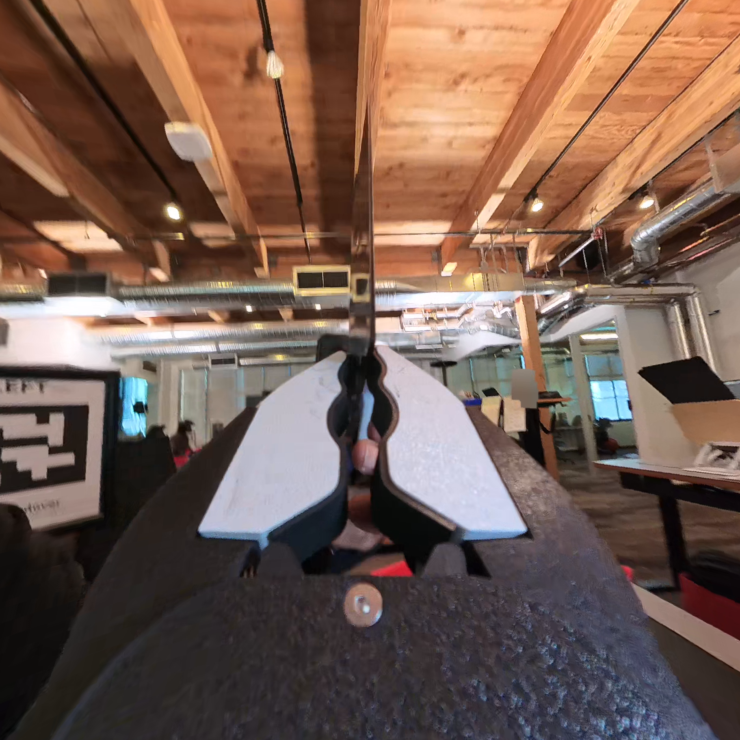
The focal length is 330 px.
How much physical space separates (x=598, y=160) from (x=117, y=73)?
4.074 meters

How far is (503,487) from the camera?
0.235 feet

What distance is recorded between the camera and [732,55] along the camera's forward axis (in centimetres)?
231.0

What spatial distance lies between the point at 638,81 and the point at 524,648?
12.662 ft

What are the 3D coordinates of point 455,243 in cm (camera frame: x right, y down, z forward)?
(105.8, -153.6, 407.7)

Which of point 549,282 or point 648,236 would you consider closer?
point 648,236

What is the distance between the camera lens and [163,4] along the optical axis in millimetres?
1871

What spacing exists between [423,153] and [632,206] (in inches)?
111.52

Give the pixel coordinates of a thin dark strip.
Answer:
(363, 238)

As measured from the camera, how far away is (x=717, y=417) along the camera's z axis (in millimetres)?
1597

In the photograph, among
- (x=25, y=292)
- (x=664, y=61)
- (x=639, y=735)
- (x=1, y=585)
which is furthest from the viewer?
(x=25, y=292)

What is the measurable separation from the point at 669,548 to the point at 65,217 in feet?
19.091

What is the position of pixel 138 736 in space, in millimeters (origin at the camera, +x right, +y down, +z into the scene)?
(-27, 43, 37)

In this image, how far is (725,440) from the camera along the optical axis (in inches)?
63.59

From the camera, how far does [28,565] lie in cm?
29.5

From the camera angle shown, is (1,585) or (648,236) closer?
(1,585)

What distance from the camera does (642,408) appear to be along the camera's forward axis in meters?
4.473

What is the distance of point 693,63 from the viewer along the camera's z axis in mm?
2438
